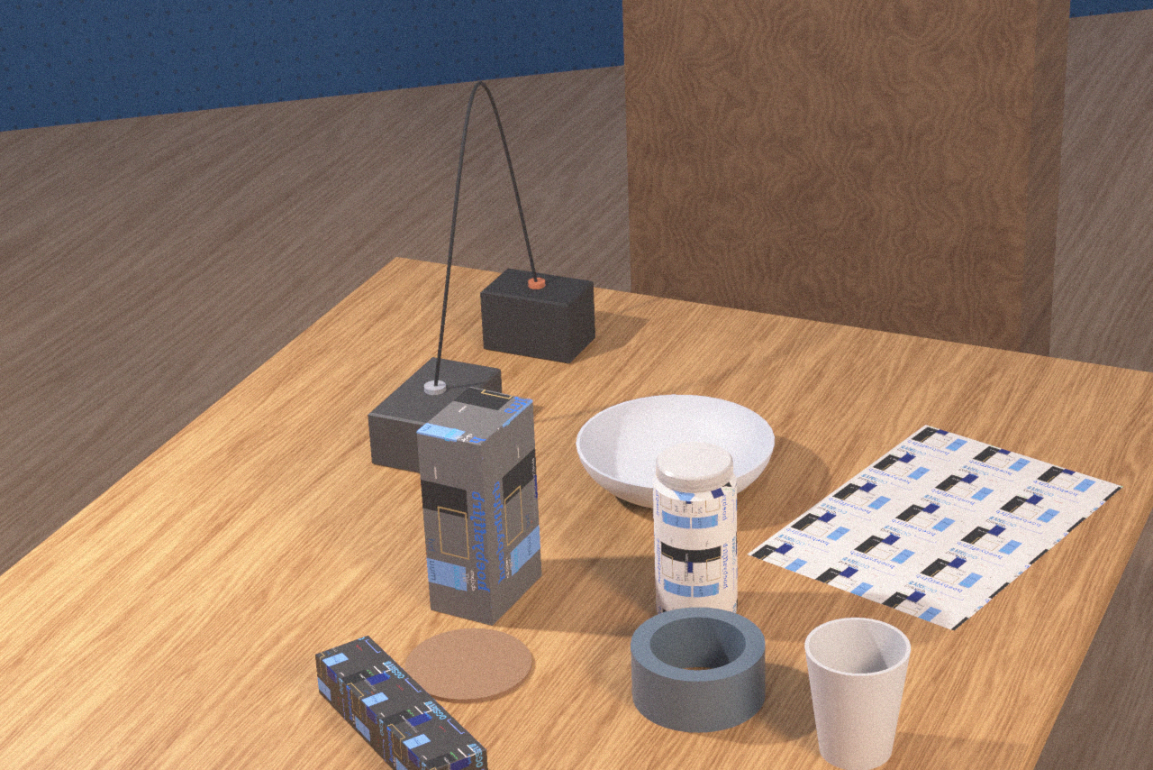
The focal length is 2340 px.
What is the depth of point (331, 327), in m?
2.51
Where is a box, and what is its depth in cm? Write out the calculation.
Location: (480, 504)
Edge pixels: (473, 387), (485, 623)
Size in the image = sqrt((485 - 473)^2 + (623 - 387)^2) = 236 px
Physical size ≈ 19.9 cm
Depth = focal length * physical size / size in the image = 2340 * 19.9 / 236 = 197.3 cm
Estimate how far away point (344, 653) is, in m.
1.87
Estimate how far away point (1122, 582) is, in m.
3.16
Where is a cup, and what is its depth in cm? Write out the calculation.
Location: (857, 689)
Edge pixels: (812, 693), (902, 693)
Size in the image = 902 - 812 = 90 px
Physical size ≈ 6.7 cm
Depth = focal length * physical size / size in the image = 2340 * 6.7 / 90 = 174.2 cm
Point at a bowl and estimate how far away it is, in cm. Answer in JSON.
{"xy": [664, 423], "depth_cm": 223.1}
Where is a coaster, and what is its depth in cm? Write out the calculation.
Location: (469, 664)
Edge pixels: (405, 665), (531, 665)
Size in the image = 531 - 405 = 126 px
Physical size ≈ 10.4 cm
Depth = focal length * physical size / size in the image = 2340 * 10.4 / 126 = 193.1 cm
